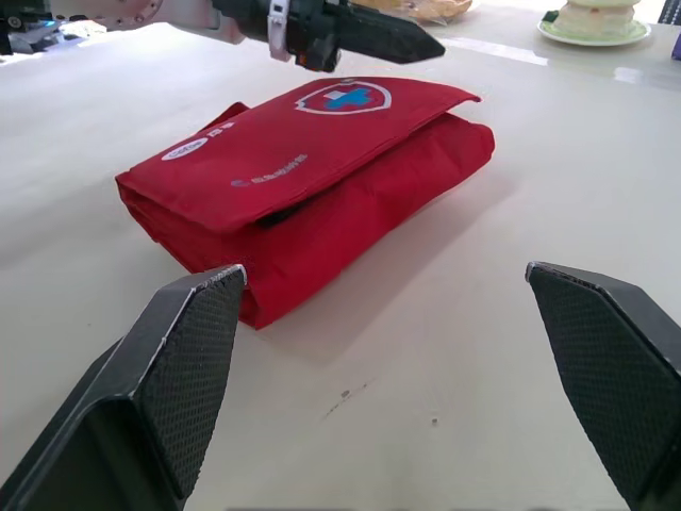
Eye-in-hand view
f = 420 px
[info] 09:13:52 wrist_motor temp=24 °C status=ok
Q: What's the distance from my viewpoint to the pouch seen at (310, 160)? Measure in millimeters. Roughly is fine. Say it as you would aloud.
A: two hundred fifteen millimetres
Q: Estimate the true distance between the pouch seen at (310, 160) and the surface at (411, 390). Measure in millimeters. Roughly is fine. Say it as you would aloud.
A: one hundred twenty-two millimetres
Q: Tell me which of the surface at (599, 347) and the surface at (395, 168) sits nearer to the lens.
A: the surface at (599, 347)
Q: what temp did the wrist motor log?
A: the wrist motor logged 24 °C.
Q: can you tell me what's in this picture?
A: a red fabric pouch with a blue cross on it sits on a white table, with black gripper fingers in front, part of another robot arm above it, and a plate in the background.
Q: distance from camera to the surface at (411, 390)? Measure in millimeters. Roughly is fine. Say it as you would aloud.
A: one hundred seventy-three millimetres
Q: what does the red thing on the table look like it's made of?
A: it looks like it's made of fabric, maybe nylon.
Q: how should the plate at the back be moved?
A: keep it level and go slowly
